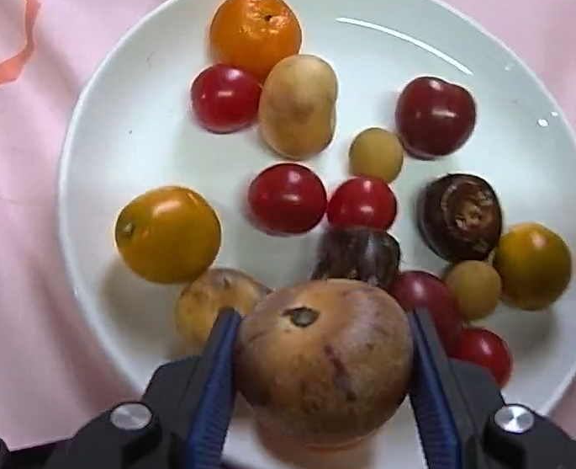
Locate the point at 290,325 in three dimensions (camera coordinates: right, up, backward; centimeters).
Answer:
(0.0, -1.9, -10.6)

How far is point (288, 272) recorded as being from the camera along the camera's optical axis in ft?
0.73

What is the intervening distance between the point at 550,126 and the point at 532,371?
13.5 cm

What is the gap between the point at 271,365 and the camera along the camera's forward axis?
103 mm

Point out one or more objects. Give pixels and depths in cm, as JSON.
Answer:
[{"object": "brown fruit", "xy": [325, 370], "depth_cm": 9.9}, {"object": "white plate", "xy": [540, 126], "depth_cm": 25.9}]

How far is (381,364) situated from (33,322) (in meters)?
0.15

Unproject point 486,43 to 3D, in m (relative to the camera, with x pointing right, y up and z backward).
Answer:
(0.113, 0.108, -0.264)

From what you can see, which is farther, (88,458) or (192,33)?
(192,33)

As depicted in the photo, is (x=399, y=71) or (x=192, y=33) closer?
(x=192, y=33)

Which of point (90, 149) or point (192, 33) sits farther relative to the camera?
point (192, 33)

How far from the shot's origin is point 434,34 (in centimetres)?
26.9

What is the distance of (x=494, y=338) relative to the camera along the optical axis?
0.655ft

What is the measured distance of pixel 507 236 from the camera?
0.22 m

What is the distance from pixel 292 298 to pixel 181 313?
0.258ft

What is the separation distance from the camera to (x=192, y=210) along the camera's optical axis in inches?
7.31

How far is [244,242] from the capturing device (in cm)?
22.4

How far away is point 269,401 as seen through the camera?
0.10 m

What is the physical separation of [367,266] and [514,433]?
0.12 m
